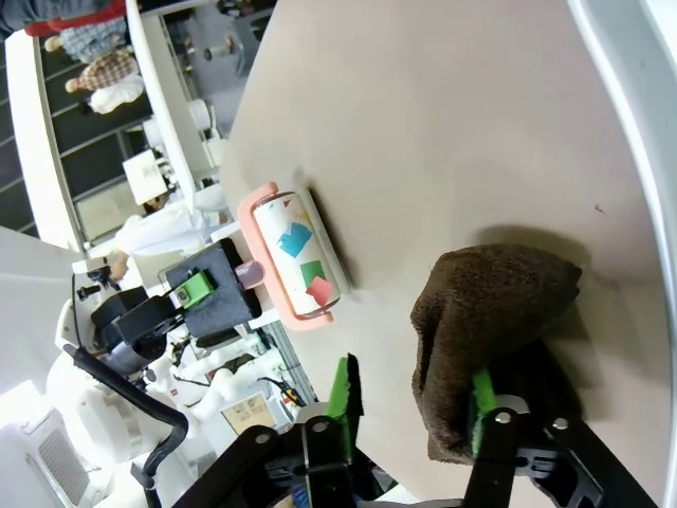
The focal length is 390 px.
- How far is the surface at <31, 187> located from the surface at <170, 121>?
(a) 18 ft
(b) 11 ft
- a
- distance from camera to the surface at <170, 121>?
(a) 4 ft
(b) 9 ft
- a
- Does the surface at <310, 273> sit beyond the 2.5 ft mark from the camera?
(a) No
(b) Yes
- a
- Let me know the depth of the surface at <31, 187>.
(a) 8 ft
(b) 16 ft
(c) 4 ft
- b
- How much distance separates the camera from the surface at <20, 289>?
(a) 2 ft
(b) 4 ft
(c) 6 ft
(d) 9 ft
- d
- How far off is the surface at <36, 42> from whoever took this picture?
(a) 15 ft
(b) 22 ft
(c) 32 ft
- a
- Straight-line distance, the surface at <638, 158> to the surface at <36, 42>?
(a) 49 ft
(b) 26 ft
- b
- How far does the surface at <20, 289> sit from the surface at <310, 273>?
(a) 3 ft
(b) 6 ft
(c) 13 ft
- c
